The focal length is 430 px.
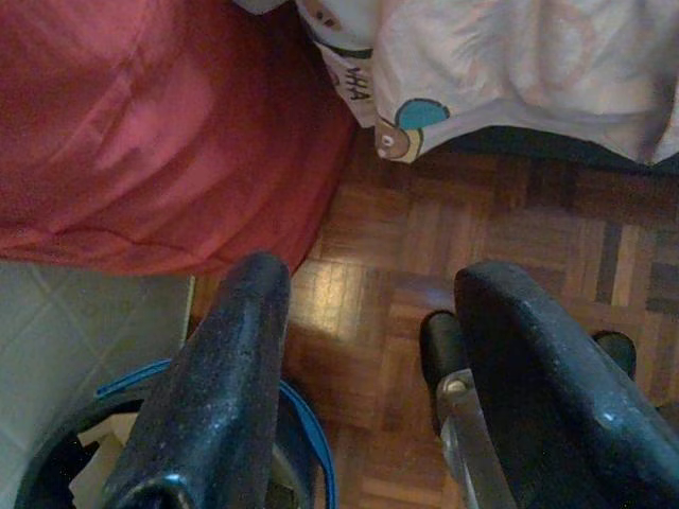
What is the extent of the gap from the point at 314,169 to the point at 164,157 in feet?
0.955

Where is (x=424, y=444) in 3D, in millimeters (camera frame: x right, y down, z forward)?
(128, 293, 656)

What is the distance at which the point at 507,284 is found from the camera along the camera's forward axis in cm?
8.3

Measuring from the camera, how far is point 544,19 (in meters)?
0.287

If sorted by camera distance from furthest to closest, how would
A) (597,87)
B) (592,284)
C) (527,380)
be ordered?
(592,284) > (597,87) > (527,380)

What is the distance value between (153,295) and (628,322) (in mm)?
701

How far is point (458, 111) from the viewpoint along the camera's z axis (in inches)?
14.72

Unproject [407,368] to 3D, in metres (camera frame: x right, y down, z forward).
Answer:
(0.103, 0.178, 0.664)

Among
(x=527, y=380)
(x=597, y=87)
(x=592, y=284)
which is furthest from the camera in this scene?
(x=592, y=284)

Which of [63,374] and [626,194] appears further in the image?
[626,194]

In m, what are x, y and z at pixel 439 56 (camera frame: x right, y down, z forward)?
(0.073, -0.147, 0.318)

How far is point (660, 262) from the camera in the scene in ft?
2.092

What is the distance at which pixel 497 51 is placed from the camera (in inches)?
12.36

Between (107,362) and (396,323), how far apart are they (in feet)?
1.326

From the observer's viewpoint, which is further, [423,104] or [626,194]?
[626,194]

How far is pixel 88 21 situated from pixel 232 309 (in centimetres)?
19.1

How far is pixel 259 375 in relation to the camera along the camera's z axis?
0.209ft

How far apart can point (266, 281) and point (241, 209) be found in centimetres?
37.1

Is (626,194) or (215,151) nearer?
(215,151)

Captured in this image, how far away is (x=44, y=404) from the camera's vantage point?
46.7 cm

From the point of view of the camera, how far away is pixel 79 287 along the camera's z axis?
1.590ft

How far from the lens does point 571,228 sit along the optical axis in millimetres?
651

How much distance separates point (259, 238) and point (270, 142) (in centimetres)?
11.1
